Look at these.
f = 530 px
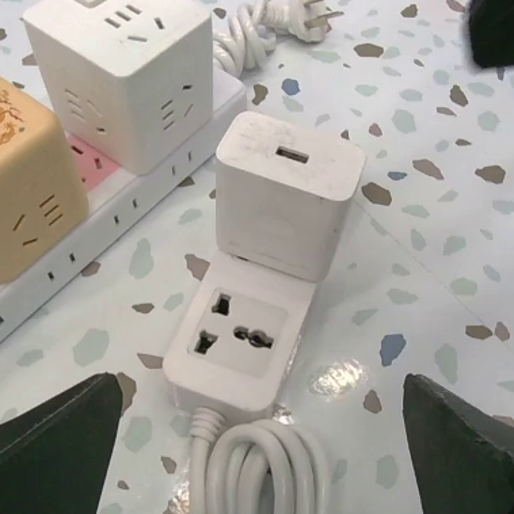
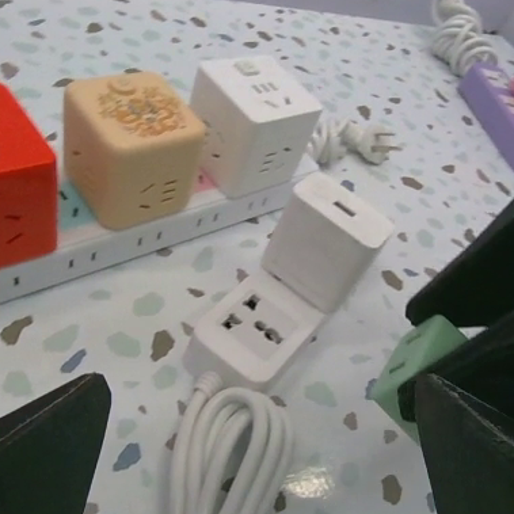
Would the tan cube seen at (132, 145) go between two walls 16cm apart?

Yep

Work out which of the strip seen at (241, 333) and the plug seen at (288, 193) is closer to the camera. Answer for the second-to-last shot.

the plug

